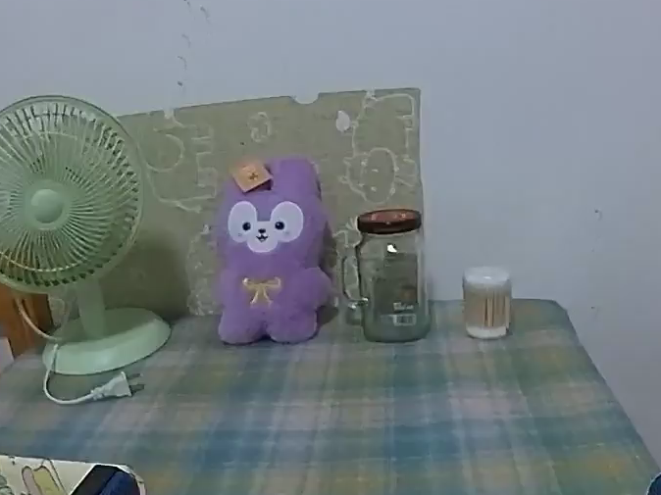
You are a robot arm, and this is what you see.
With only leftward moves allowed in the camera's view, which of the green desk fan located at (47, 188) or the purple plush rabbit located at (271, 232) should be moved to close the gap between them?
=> The purple plush rabbit.
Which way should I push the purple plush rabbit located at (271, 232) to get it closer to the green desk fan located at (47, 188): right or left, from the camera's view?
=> Left.
